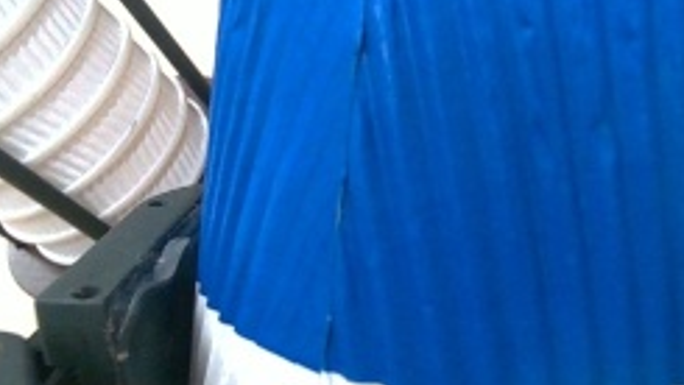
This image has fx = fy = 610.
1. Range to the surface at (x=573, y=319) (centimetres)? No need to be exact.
It's roughly 6 centimetres from the lens.
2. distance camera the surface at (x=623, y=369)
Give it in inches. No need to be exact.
I'd estimate 2 inches.
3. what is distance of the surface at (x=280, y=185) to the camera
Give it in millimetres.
The surface at (x=280, y=185) sits about 61 millimetres away.
